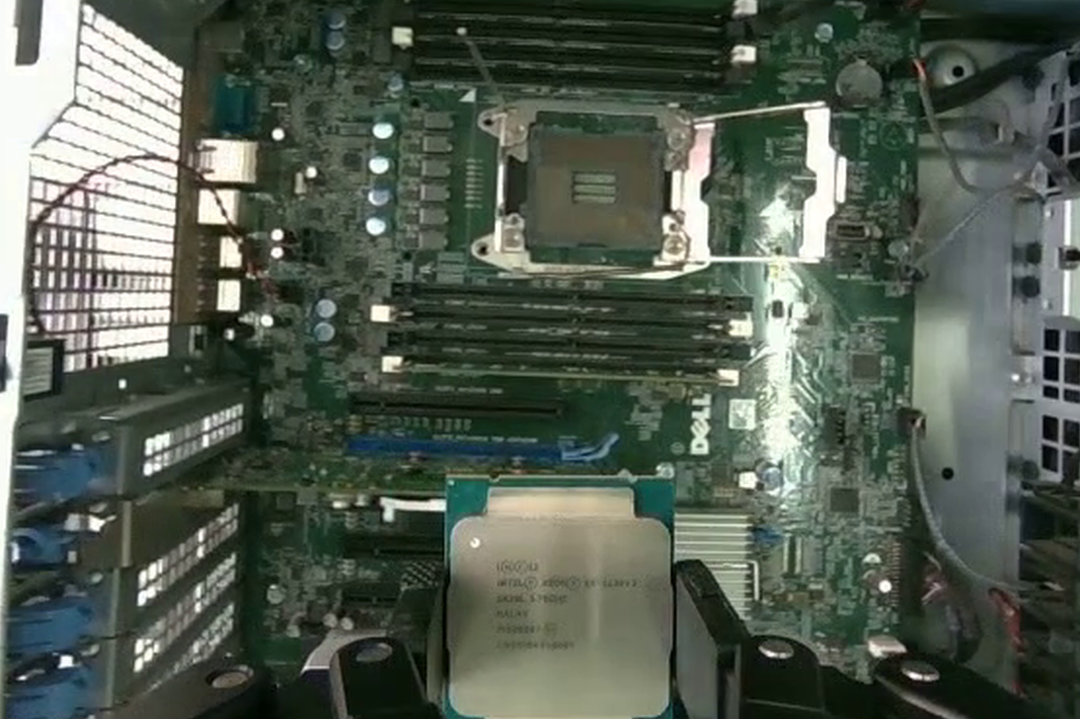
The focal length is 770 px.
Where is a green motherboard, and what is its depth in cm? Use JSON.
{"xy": [539, 271], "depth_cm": 33.2}
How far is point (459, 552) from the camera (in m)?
0.143
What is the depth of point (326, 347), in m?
0.330
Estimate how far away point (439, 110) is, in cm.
33.4
